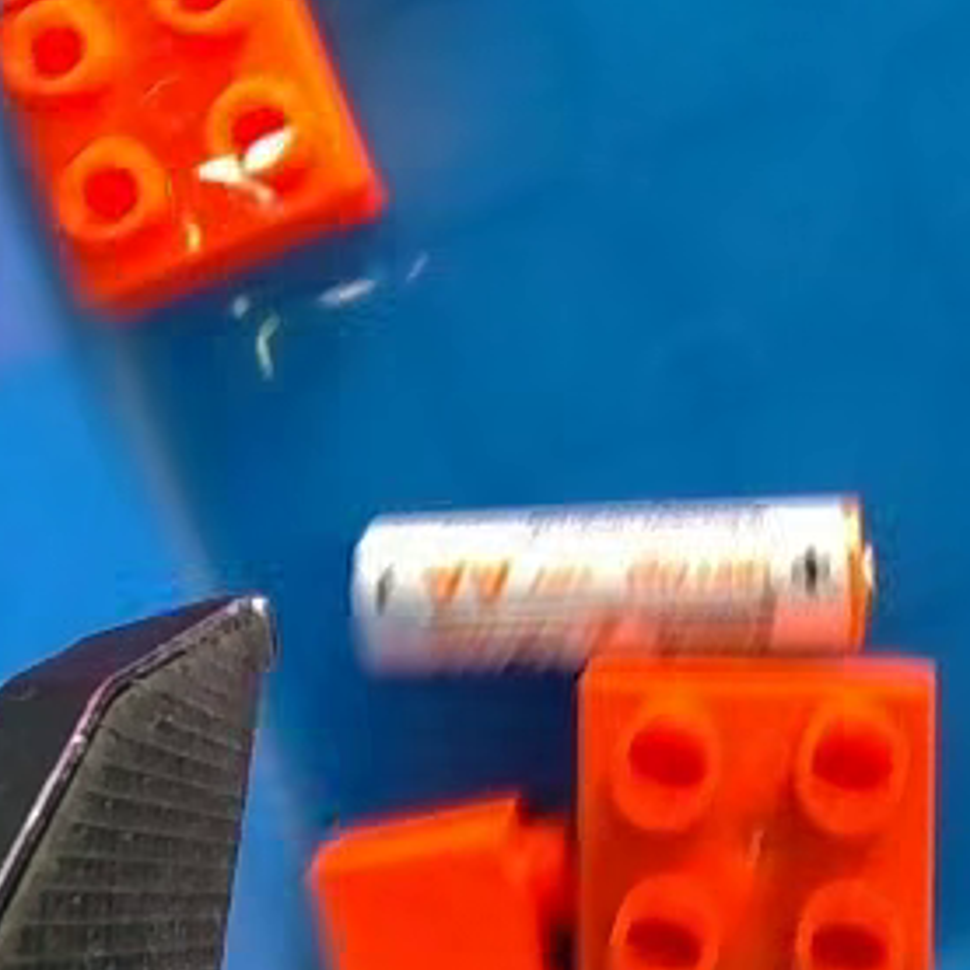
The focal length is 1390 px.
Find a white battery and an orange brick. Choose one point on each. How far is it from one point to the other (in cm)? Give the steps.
White battery: pixel (537, 586), depth ≈ 12.4 cm
Orange brick: pixel (187, 124), depth ≈ 13.4 cm
Offset across the image ≈ 5.6 cm
Depth offset = 13.4 - 12.4 = 1.0 cm
Total distance = √(offset across the image² + depth offset²) = √(5.6² + 1.0²) = 5.7 cm
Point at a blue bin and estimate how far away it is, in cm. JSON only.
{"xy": [950, 120], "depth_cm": 14.1}
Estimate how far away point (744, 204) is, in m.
0.142
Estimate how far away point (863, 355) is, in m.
0.140
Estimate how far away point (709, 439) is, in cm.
14.0
